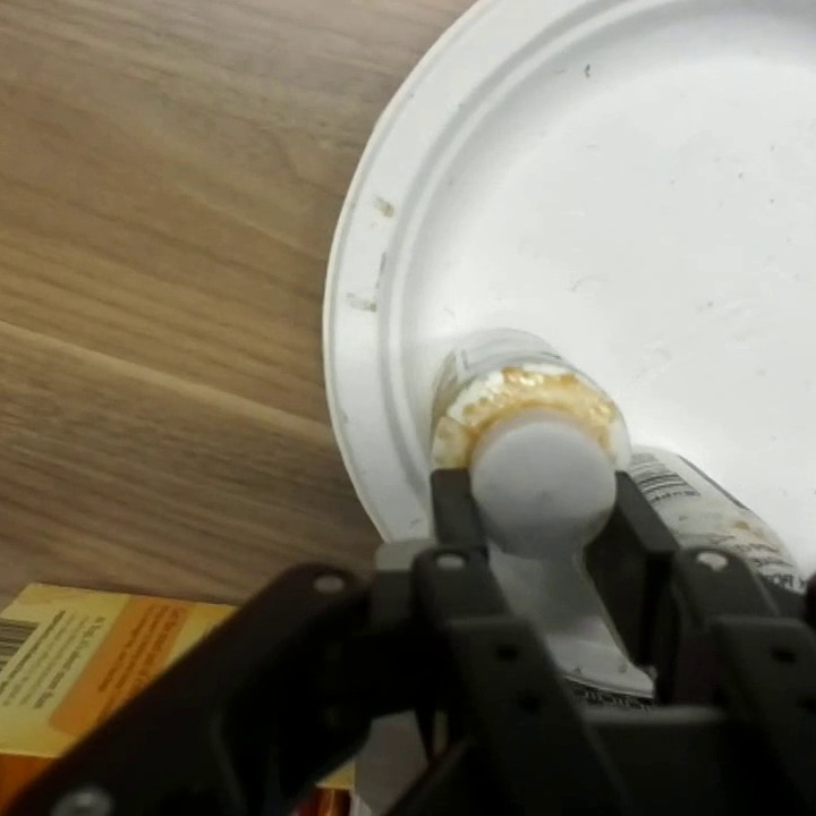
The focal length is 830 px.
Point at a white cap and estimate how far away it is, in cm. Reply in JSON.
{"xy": [543, 468], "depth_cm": 15.5}
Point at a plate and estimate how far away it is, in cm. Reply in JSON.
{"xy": [745, 190], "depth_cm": 23.2}
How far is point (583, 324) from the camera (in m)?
0.24
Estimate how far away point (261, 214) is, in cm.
23.9
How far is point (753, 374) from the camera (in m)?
0.24
